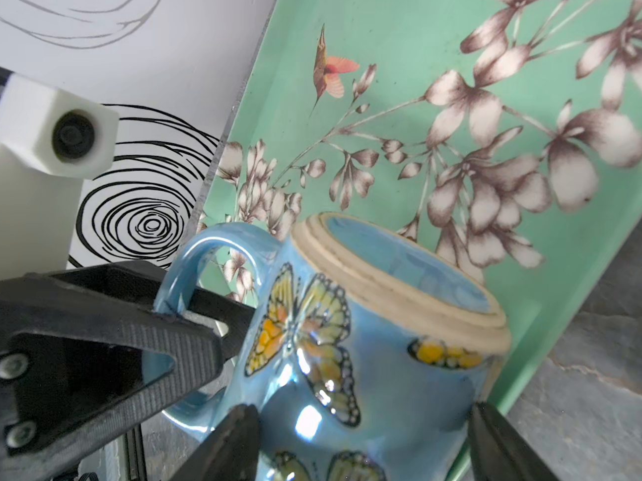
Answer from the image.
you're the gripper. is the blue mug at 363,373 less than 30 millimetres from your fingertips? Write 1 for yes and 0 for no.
1
